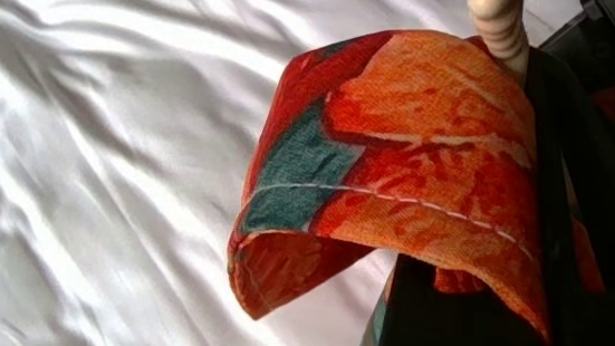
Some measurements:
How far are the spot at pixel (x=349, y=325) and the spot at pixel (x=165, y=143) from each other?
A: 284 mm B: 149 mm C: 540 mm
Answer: B: 149 mm
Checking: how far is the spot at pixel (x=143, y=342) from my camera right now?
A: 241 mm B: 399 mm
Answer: B: 399 mm
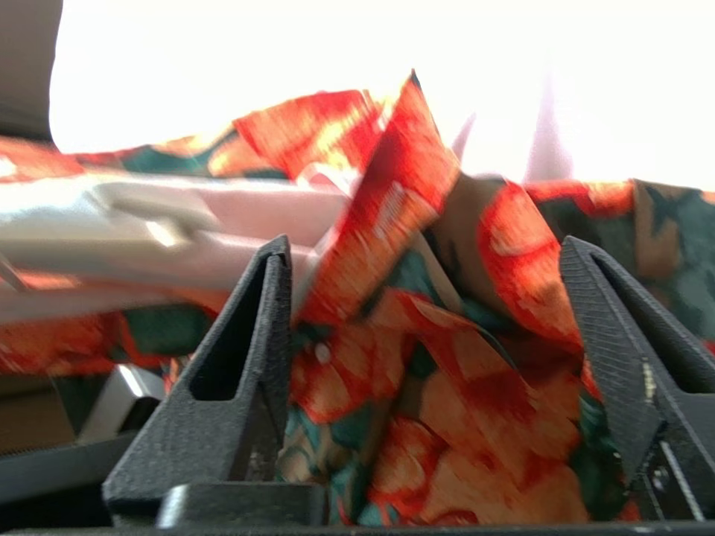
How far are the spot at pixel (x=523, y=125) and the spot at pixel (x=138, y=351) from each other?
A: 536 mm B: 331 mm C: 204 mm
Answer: C: 204 mm
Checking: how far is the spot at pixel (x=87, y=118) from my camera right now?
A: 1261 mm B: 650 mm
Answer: B: 650 mm
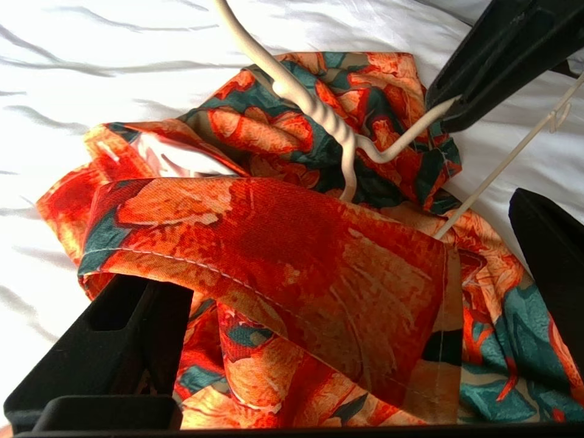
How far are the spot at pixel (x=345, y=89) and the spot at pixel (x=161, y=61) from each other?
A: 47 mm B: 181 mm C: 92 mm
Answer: B: 181 mm
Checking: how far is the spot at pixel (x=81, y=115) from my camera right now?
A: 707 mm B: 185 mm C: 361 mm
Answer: C: 361 mm
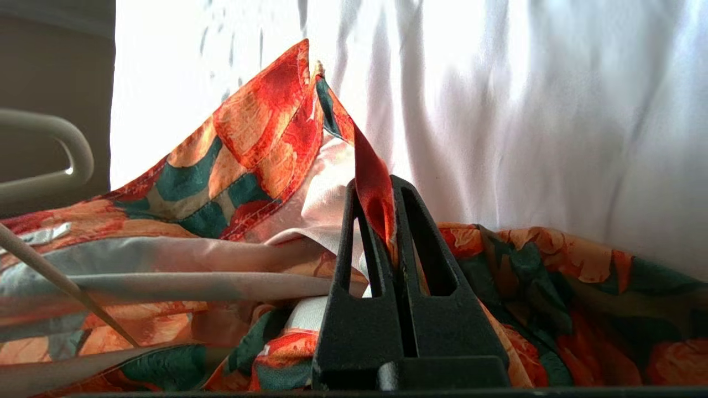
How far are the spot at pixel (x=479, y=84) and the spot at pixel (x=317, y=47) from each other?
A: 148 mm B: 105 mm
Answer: A: 148 mm
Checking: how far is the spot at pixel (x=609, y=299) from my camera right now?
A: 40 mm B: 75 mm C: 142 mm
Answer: C: 142 mm
